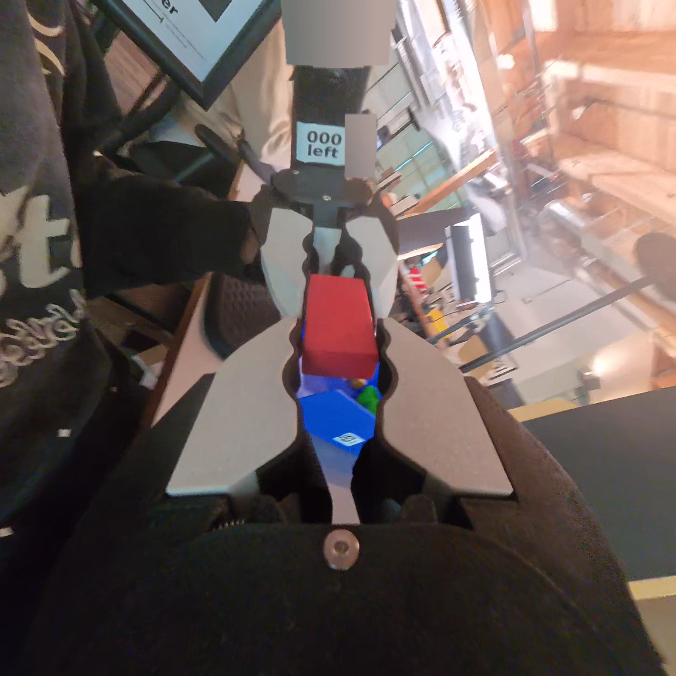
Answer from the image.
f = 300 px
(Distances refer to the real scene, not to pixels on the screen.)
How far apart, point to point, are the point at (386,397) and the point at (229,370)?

49 mm.

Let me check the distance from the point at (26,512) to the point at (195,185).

954 mm.

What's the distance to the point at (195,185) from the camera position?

930 mm.

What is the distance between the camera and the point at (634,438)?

576 mm.

